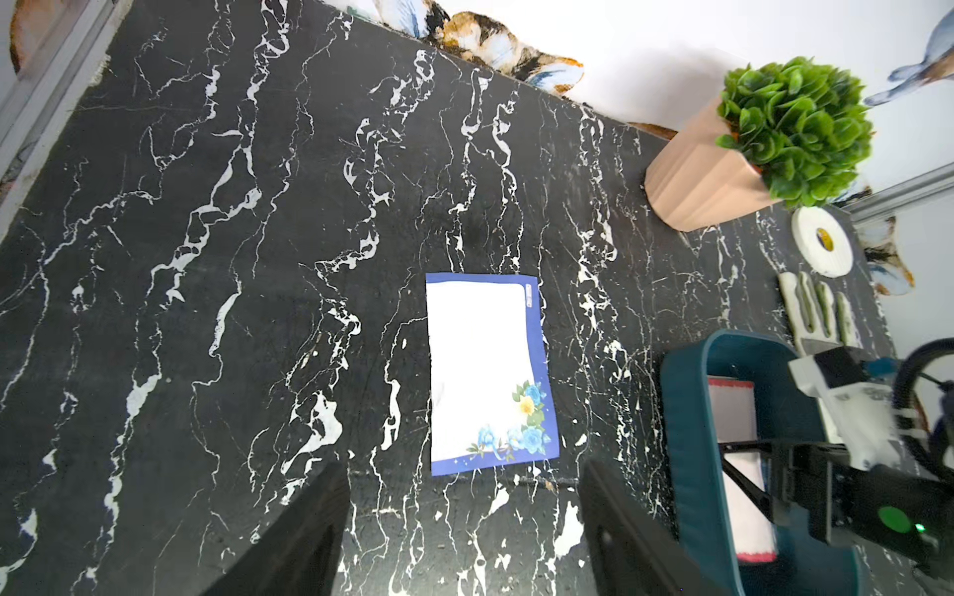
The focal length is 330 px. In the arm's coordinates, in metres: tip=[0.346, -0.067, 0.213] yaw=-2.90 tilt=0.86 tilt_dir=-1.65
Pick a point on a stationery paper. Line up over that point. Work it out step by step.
Stationery paper: pixel (492, 402)
Where the gripper would land: (385, 437)
Offset right in the image ~ 0.093 m
Offset up in the image ~ 0.026 m
Image right, in the arm's axes = (cos(yaw), sin(yaw)) = (cos(-2.90), sin(-2.90)) = (-0.971, -0.239)
Image up, in the arm's axes = (-sin(yaw), cos(yaw)) = (0.239, -0.971)
Move = offset right * image right + offset up * image up = 0.093 * (-0.971, -0.239) + 0.026 * (0.239, -0.971) = (-0.084, -0.047) m
Goal = tip + move = (0.346, -0.067) + (-0.084, -0.047) = (0.262, -0.114) m
Length of the move = sqrt((-0.084)**2 + (-0.047)**2) = 0.096 m
Lined up before moving (within 0.02 m)? 0.096 >= 0.02, so no
